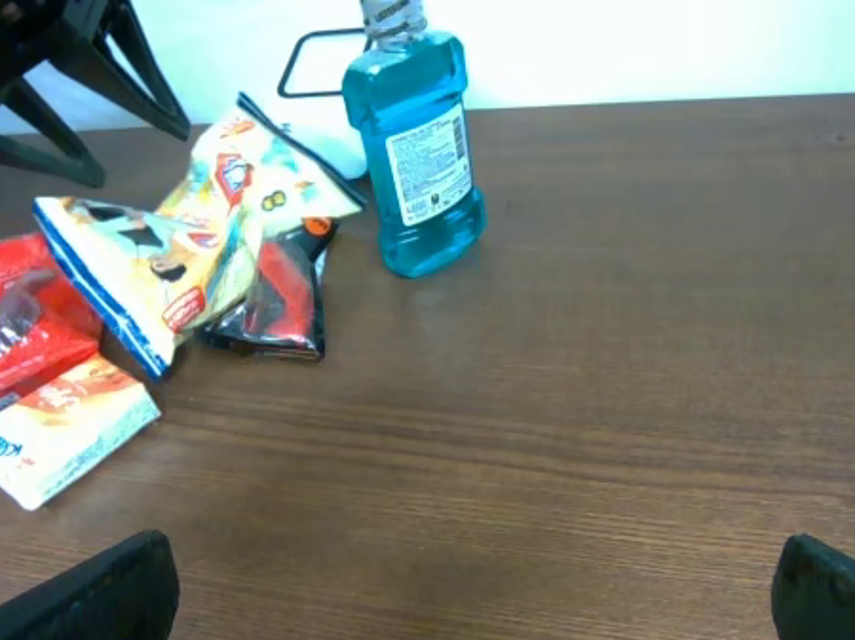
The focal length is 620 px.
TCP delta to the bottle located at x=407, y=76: left by 0.036 metres, up by 0.063 metres, forward by 0.287 metres
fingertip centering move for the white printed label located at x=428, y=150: left by 0.027 metres, up by 0.022 metres
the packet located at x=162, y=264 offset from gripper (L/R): left by 0.183 metres
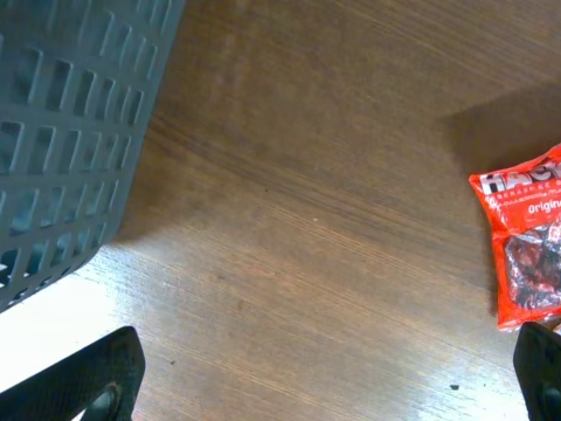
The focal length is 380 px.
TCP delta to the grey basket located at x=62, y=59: left by 0.141 metres, up by 0.057 metres, forward by 0.141 metres
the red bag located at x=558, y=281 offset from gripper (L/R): right by 0.184 metres
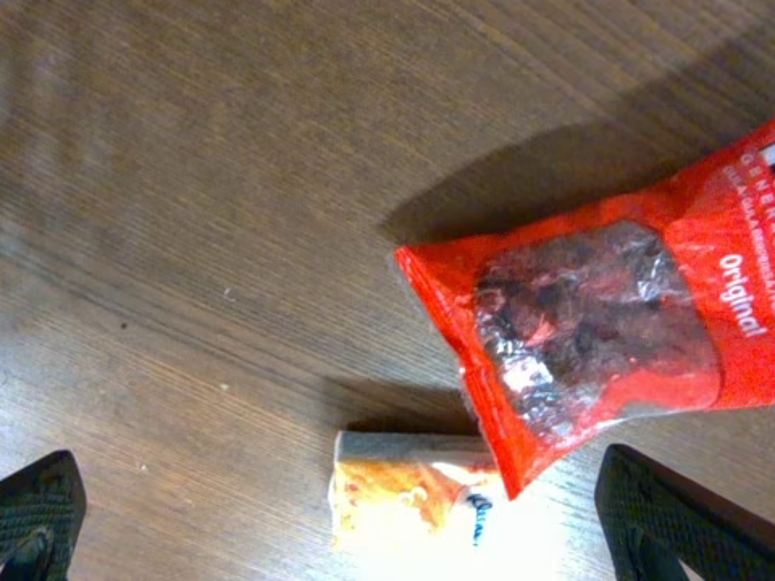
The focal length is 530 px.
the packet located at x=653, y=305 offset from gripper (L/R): right by 0.109 metres
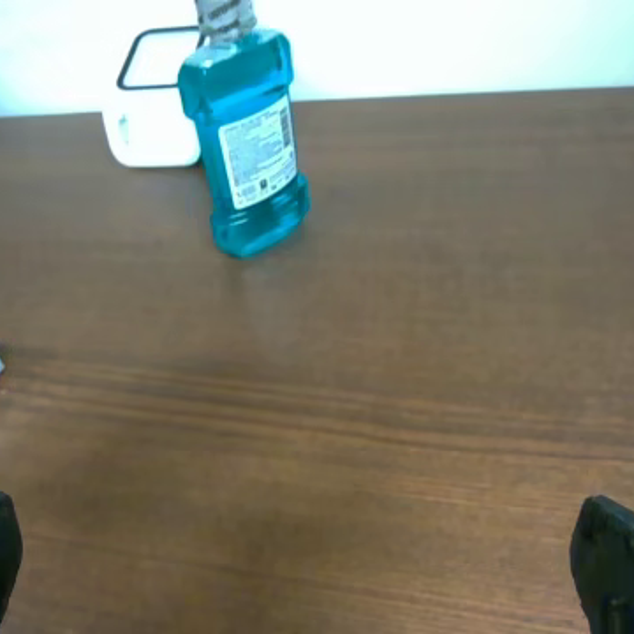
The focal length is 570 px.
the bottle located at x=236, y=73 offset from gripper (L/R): left by 0.034 metres
